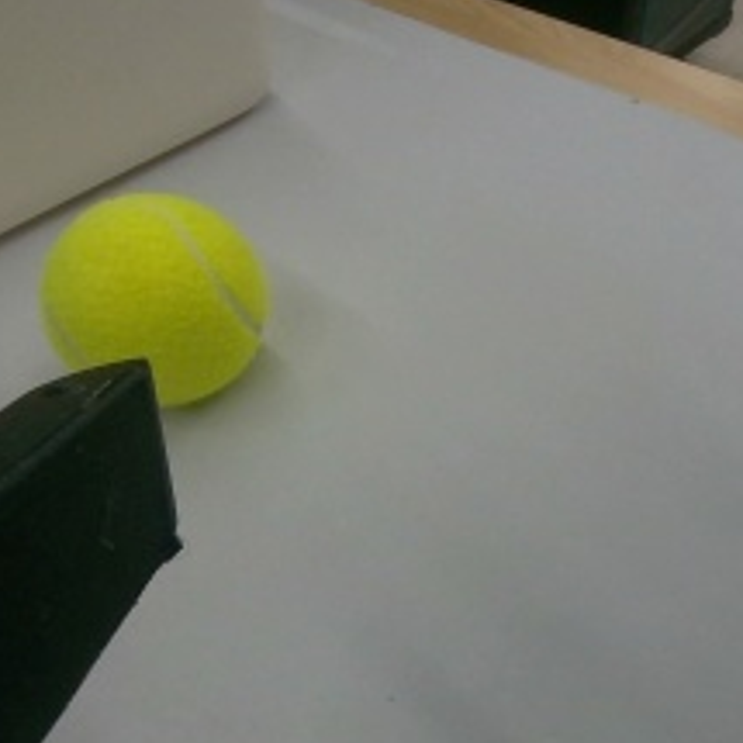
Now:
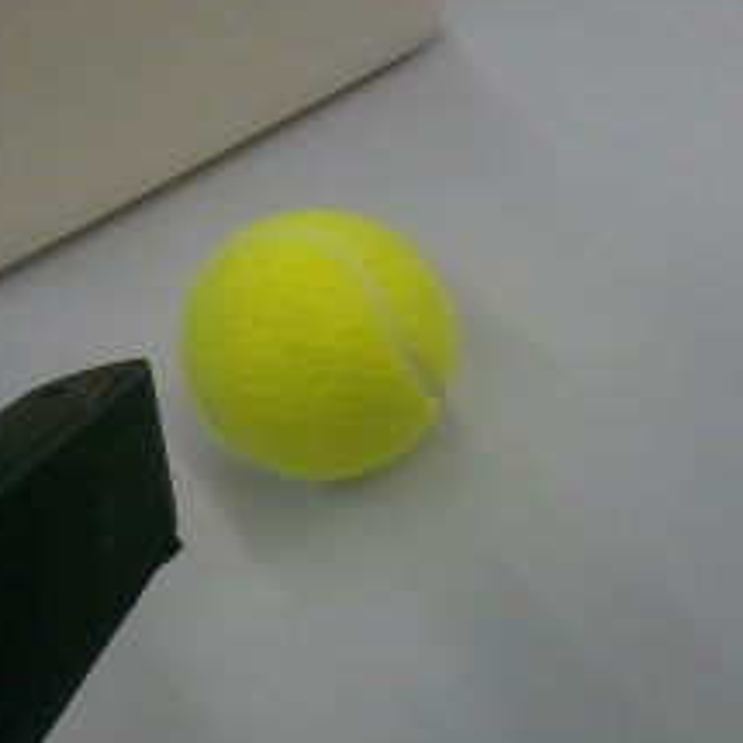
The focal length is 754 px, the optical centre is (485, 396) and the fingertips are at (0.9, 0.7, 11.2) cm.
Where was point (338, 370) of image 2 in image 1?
[163, 294]
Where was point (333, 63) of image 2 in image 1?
[176, 118]
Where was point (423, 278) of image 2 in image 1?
[235, 235]
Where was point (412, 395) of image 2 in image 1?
[228, 320]
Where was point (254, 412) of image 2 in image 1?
[98, 334]
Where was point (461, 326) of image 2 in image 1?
[272, 277]
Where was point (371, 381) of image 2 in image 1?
[191, 304]
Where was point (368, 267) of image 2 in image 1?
[185, 223]
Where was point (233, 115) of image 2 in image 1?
[89, 159]
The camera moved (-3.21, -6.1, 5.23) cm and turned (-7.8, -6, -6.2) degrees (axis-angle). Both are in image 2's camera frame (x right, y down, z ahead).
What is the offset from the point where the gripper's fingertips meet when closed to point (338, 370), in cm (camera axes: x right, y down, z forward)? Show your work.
In image 1: (163, 294)
Lens distortion: small
With the camera's turn undone = (163, 294) rotated by (7.8, 6, 6.2) degrees = (263, 163)
Disparity in y = 163 - 370 = -207 px
Pixels from centre = 163 - 396 = -233 px
Depth = (focal length * move down - pixels from centre * move ahead) / disparity = (754 * (-6.1) - (-233) * 5.23) / (-207) = (-4599.4 - (-1218.59)) / (-207) = -3380.81 / (-207) = 16.3 cm
Right of the camera = (x - centre x) * depth / focal length = (338 - 485) * 16.3 / 754 = -3.2 cm
Down from the camera = (y - centre y) * depth / focal length = (370 - 396) * 16.3 / 754 = -0.6 cm
Offset = (right, down, depth) - fingertips = (-3.2, -0.6, 16.3) - (0.9, 0.7, 11.2) = (-4.1, -1.3, 5.1) cm
Between the fingers? no
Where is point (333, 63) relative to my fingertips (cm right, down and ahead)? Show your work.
In image 1: (176, 118)
Lens distortion: small
With the camera's turn undone = (176, 118) rotated by (7.8, 6, 6.2) degrees = (286, -22)
Disparity in y = -22 - 63 = -85 px
Pixels from centre = -22 - 396 = -418 px
Depth = (focal length * move down - pixels from centre * move ahead) / disparity = (754 * (-6.1) - (-418) * 5.23) / (-85) = (-4599.4 - (-2186.14)) / (-85) = -2413.26 / (-85) = 28.4 cm
Right of the camera = (x - centre x) * depth / focal length = (333 - 485) * 28.4 / 754 = -5.7 cm
Down from the camera = (y - centre y) * depth / focal length = (63 - 396) * 28.4 / 754 = -12.5 cm
Offset = (right, down, depth) - fingertips = (-5.7, -12.5, 28.4) - (0.9, 0.7, 11.2) = (-6.6, -13.2, 17.2) cm
Between the fingers? no
